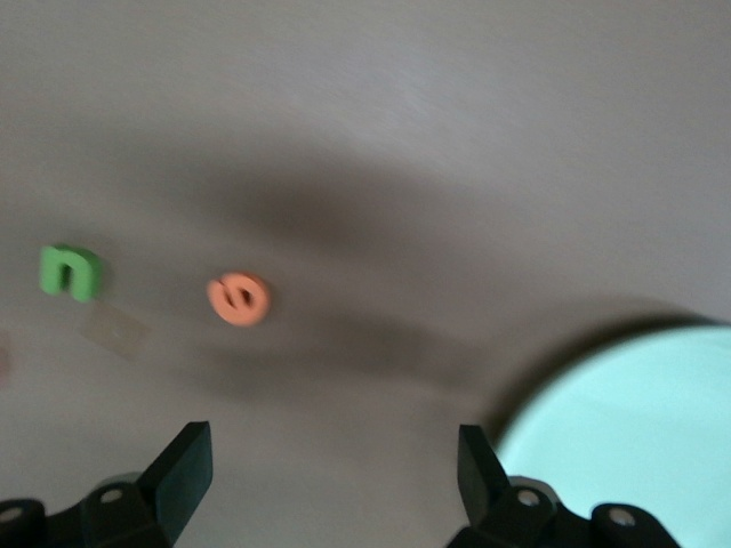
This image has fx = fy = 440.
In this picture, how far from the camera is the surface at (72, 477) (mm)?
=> About 247mm.
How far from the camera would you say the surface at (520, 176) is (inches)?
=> About 8.0in.
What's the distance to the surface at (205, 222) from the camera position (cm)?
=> About 20.8cm.
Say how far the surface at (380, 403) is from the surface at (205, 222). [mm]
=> About 129mm.
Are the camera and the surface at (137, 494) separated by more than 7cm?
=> Yes.
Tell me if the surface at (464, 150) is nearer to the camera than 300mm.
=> Yes.
